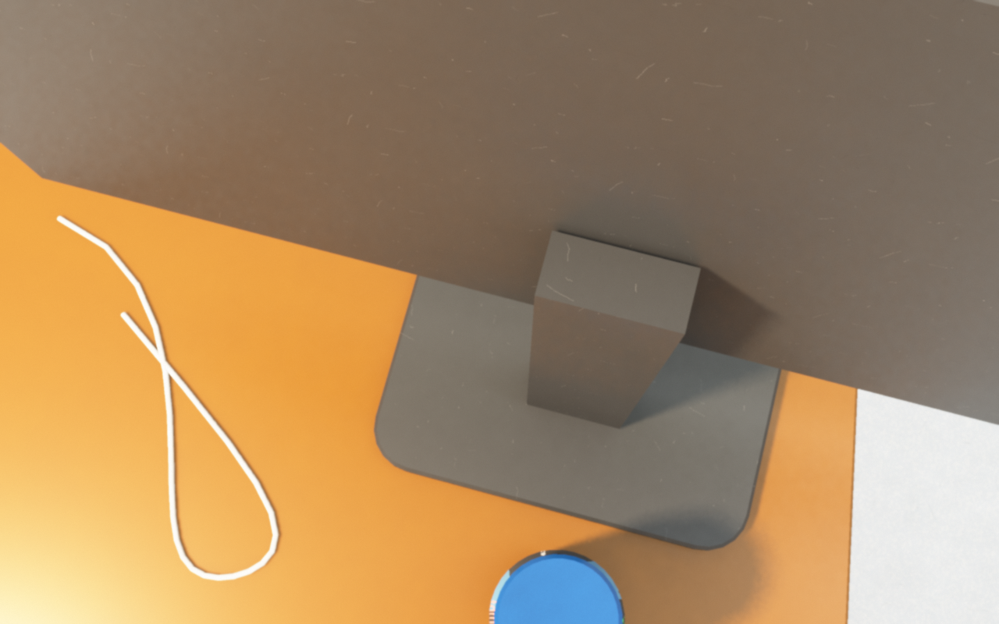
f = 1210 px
**Question:** What is the distance between the camera and the point at x=532, y=281? Report lengths in inches. A rough figure will do.
**Answer:** About 21 inches

**Question:** Work out how far the monitor at pixel x=596, y=158 is from the point at x=668, y=405. Report lengths in inches. A rough figure will do.
**Answer:** About 14 inches

**Question:** delta depth the point at x=268, y=505 vs the monitor at pixel x=596, y=158? Report lengths in inches. A rough figure will do.
**Answer:** About 13 inches

**Question:** How far into the scene is the point at x=115, y=449, counting from the camera? Report lengths in inches. A rough figure will do.
**Answer:** About 28 inches

**Question:** Is the point at x=195, y=615 out past 10 inches from the camera?
**Answer:** Yes

**Question:** Under 10 inches from the camera, the point at x=555, y=449?
**Answer:** No

**Question:** Give the depth of the point at x=668, y=405 relative to the camera. Report lengths in inches. A rough figure will do.
**Answer:** About 27 inches

**Question:** I want to know how far the point at x=484, y=391 is from the camera. Report lengths in inches. A rough figure will do.
**Answer:** About 27 inches

